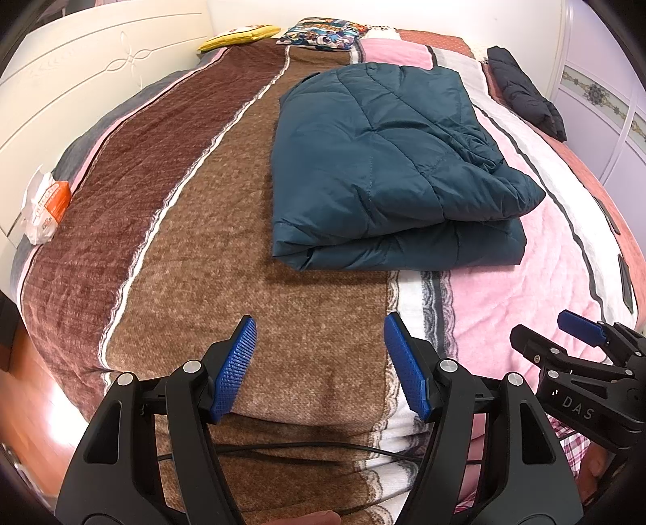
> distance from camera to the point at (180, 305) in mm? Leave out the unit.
217
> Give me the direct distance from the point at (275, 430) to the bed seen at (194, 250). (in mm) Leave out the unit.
203
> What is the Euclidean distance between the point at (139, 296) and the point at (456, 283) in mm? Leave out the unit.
367
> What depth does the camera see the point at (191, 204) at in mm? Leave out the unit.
289
